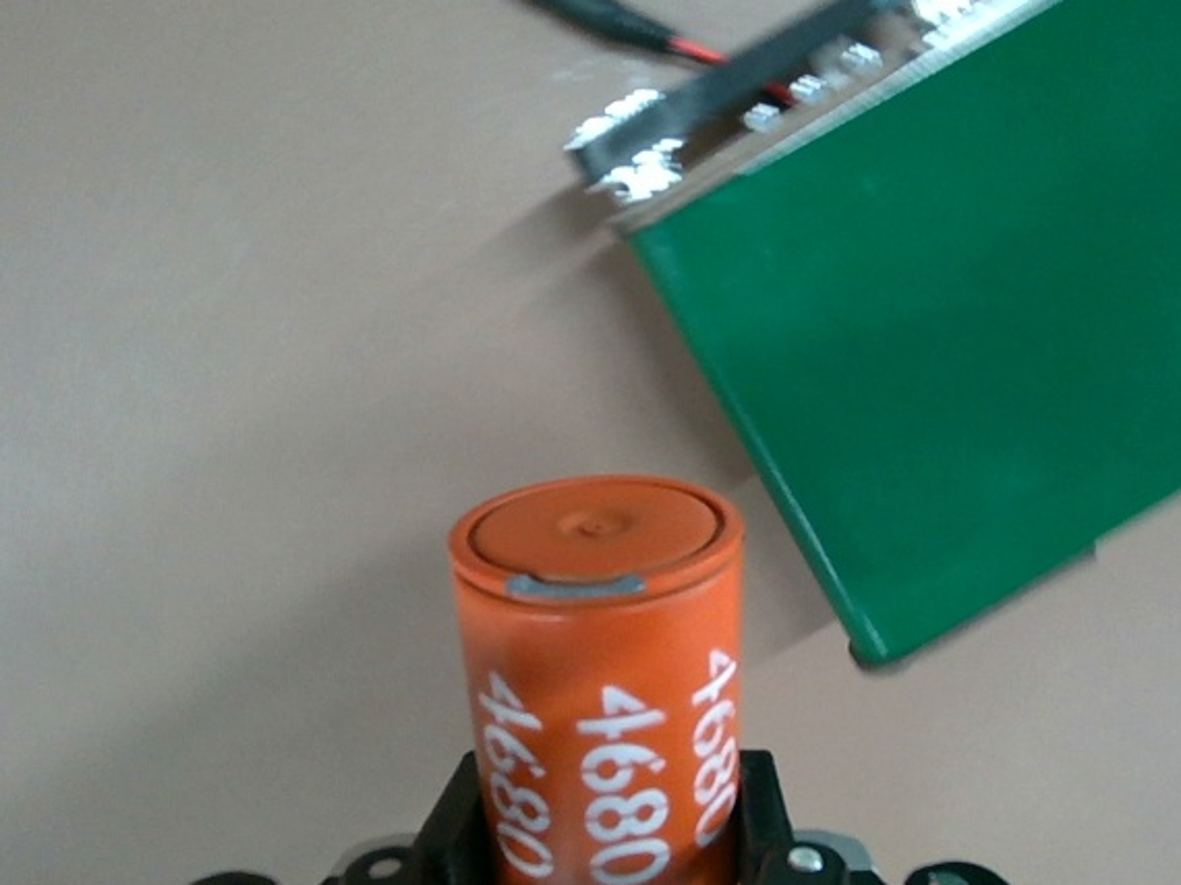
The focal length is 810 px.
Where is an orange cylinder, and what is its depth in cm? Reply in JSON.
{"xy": [595, 583], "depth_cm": 11.1}
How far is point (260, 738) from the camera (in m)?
0.299
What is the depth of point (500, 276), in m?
0.262
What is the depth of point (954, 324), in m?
0.220
